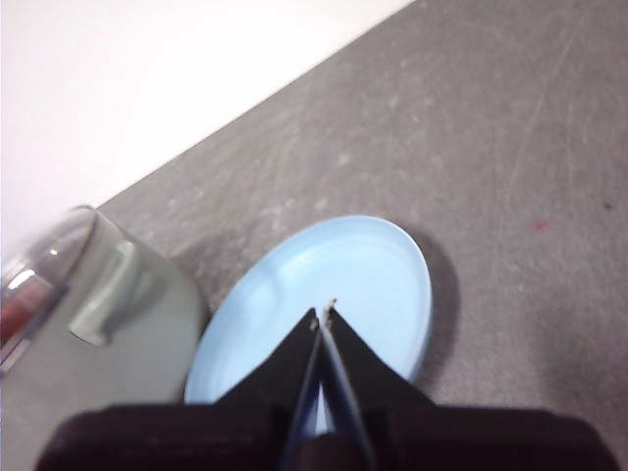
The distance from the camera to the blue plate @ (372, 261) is 0.334 metres.
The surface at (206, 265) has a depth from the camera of 0.503 metres.
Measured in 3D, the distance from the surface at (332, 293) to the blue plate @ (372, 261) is 0.041 metres.
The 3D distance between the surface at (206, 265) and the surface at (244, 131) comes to 0.319 metres.
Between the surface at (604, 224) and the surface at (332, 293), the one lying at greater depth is the surface at (332, 293).
